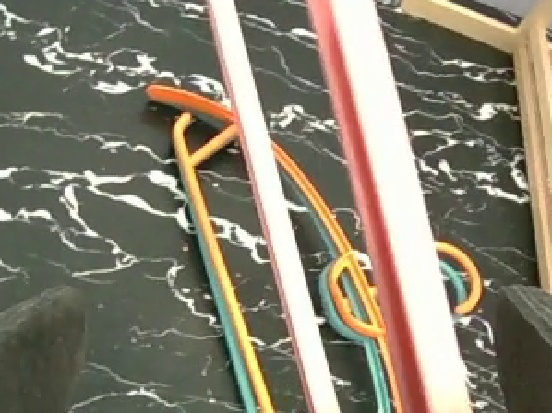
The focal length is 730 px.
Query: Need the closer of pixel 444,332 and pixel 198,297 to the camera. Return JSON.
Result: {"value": "pixel 444,332"}
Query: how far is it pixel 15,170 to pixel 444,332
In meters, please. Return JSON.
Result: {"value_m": 0.42}
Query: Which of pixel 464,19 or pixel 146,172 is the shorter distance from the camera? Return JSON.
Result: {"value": "pixel 146,172"}
